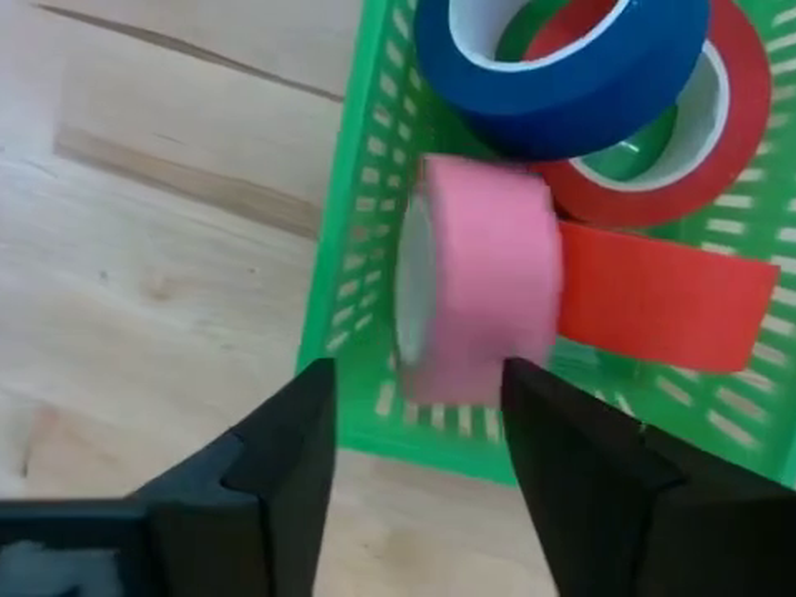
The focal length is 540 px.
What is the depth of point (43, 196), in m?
0.183
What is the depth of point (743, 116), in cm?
12.3
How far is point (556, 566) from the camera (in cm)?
8.3
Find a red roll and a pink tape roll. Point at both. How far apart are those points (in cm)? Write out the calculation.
Red roll: at (665, 299), depth ≈ 10.8 cm
Pink tape roll: at (475, 299), depth ≈ 11.2 cm
Difference across the image ≈ 3.8 cm
Depth difference = 11.2 − 10.8 = 0.4 cm
Straight-line distance = √(difference across the image² + depth difference²) = √(3.8² + 0.4²) = 3.8 cm
